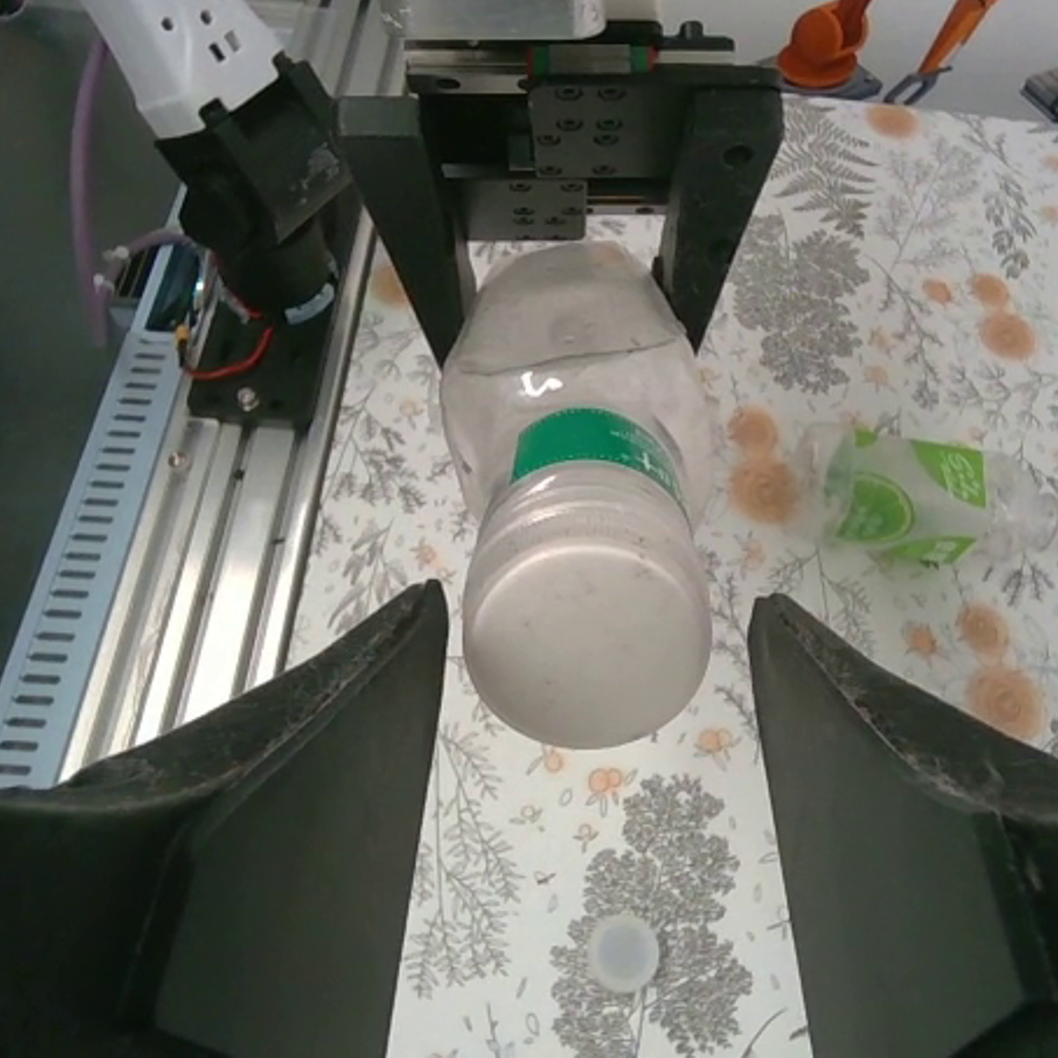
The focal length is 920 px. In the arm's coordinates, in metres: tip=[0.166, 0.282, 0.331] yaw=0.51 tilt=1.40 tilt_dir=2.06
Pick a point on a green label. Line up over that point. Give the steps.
Green label: pixel (919, 498)
Where the gripper would land: (596, 611)
Error right in the image ≈ 0.196 m
Error up in the image ≈ 0.185 m
Image right, in the arm's axes = (cos(yaw), sin(yaw)) = (cos(0.51), sin(0.51)) = (0.873, 0.488)
Image up, in the arm's axes = (-sin(yaw), cos(yaw)) = (-0.488, 0.873)
Move = error right × image right + error up × image up = 0.196 × (0.873, 0.488) + 0.185 × (-0.488, 0.873) = (0.081, 0.257) m
New position = tip + move = (0.166, 0.282) + (0.081, 0.257) = (0.247, 0.539) m
Distance to move = √(0.081² + 0.257²) = 0.269 m
Already lined up (within 0.02 m)? 0.269 ≥ 0.02, so no
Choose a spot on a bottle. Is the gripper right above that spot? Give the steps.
Bottle: pixel (571, 498)
Where the gripper would land: (596, 611)
Error right in the image ≈ -0.005 m
Error up in the image ≈ 0.015 m
Image right, in the arm's axes = (cos(yaw), sin(yaw)) = (cos(0.51), sin(0.51)) = (0.873, 0.488)
Image up, in the arm's axes = (-sin(yaw), cos(yaw)) = (-0.488, 0.873)
Move = error right × image right + error up × image up = -0.005 × (0.873, 0.488) + 0.015 × (-0.488, 0.873) = (-0.012, 0.011) m
New position = tip + move = (0.166, 0.282) + (-0.012, 0.011) = (0.154, 0.293) m
Distance to move = √((-0.012)² + 0.011²) = 0.016 m
Lined up (within 0.02 m)? 0.016 < 0.02, so yes
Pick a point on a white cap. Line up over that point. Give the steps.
White cap: pixel (620, 949)
Where the gripper would land: (596, 611)
Error right in the image ≈ 0.046 m
Error up in the image ≈ -0.026 m
Image right, in the arm's axes = (cos(yaw), sin(yaw)) = (cos(0.51), sin(0.51)) = (0.873, 0.488)
Image up, in the arm's axes = (-sin(yaw), cos(yaw)) = (-0.488, 0.873)
Move = error right × image right + error up × image up = 0.046 × (0.873, 0.488) + (-0.026) × (-0.488, 0.873) = (0.053, 0.000) m
New position = tip + move = (0.166, 0.282) + (0.053, 0.000) = (0.219, 0.282) m
Distance to move = √(0.053² + 0.000²) = 0.053 m
Already lined up (within 0.02 m)? 0.053 ≥ 0.02, so no
